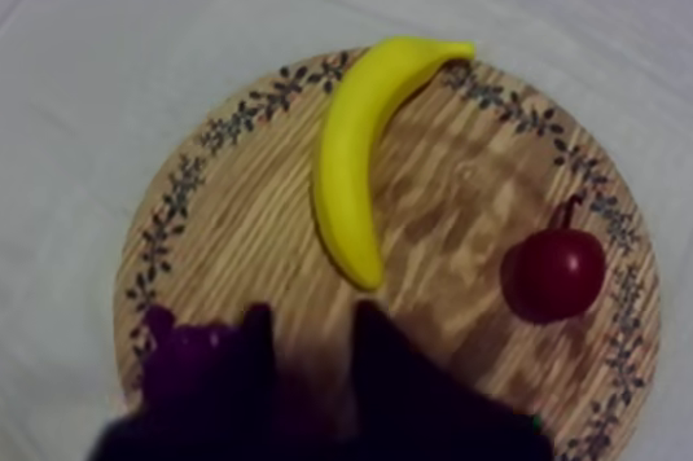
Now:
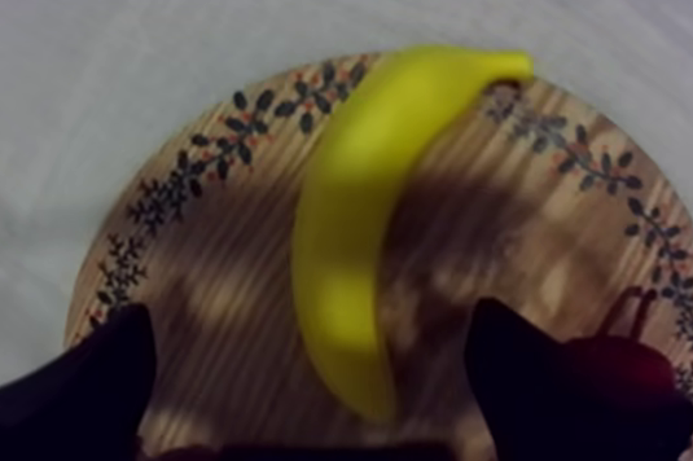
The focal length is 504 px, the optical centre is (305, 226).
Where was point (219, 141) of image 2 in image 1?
[268, 96]
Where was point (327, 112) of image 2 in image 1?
[342, 80]
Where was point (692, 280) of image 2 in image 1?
[614, 199]
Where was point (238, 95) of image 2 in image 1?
[284, 68]
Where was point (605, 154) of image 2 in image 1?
[533, 110]
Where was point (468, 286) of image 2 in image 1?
[437, 199]
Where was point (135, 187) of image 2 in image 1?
[205, 122]
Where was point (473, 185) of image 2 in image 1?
[437, 131]
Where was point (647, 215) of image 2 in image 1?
[569, 151]
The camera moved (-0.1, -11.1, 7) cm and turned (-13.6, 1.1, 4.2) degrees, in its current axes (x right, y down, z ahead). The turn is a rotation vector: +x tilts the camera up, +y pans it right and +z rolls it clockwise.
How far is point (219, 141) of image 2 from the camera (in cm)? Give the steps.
Match in image 1: (268, 96)
Lens distortion: small
With the camera's turn undone = (268, 96) rotated by (13.6, -1.1, -4.2) degrees = (239, -39)
Disparity in y = -39 - 141 = -180 px
Pixels from centre = -39 - 226 = -265 px
Depth = (focal length × move down - pixels from centre × move ahead) / disparity = (504 × (-11.1) - (-265) × 7) / (-180) = (-5594.4 - (-1855)) / (-180) = -3739.4 / (-180) = 20.8 cm
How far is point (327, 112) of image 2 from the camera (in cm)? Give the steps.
Match in image 1: (342, 80)
Lens distortion: small
With the camera's turn undone = (342, 80) rotated by (13.6, -1.1, -4.2) degrees = (319, -64)
Disparity in y = -64 - 112 = -176 px
Pixels from centre = -64 - 226 = -290 px
Depth = (focal length × move down - pixels from centre × move ahead) / disparity = (504 × (-11.1) - (-290) × 7) / (-176) = (-5594.4 - (-2030)) / (-176) = -3564.4 / (-176) = 20.3 cm
